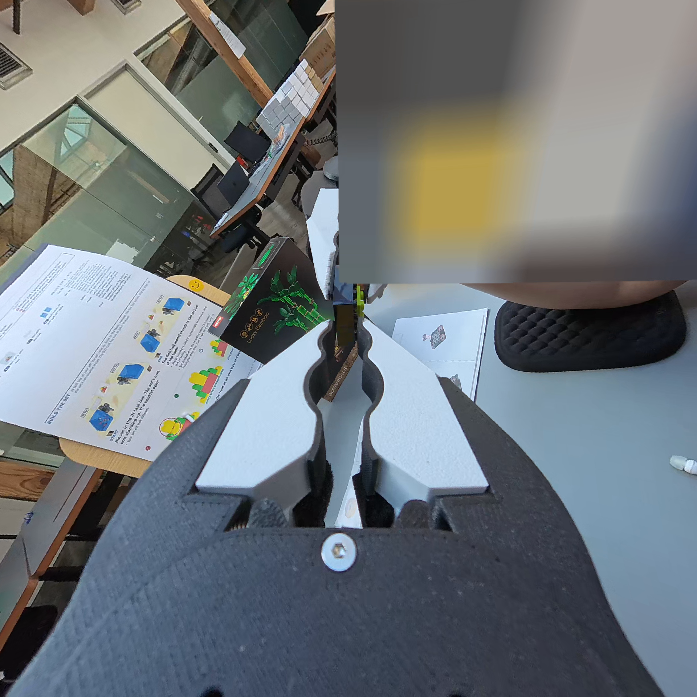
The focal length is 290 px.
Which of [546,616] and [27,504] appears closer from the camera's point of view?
[546,616]

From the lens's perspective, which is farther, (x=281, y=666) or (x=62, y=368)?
(x=62, y=368)

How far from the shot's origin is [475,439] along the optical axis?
7.4cm

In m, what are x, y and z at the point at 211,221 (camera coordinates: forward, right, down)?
(4.555, -2.135, -1.976)

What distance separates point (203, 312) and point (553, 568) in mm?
587

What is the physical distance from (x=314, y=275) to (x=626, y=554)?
501 mm

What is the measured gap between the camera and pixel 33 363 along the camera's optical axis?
42.1 centimetres

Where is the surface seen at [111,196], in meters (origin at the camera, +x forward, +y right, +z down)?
(3.600, -2.921, -1.875)

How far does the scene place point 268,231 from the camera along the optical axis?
4.295 m

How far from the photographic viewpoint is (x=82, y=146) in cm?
345.4

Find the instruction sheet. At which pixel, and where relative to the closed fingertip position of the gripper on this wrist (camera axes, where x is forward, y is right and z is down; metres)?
(94,339), offset (0.302, -0.394, 0.001)

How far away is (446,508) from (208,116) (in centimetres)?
639.1

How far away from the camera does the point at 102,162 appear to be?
357.9 centimetres

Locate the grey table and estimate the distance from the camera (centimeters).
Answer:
(565, 433), 33.3 centimeters

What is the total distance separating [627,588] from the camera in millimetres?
254

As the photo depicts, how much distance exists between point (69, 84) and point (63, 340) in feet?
16.609

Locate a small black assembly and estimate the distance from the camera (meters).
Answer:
(345,320), 0.147 meters

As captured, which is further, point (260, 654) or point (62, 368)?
point (62, 368)

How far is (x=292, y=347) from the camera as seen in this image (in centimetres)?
11.1

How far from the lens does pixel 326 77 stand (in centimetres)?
310.9
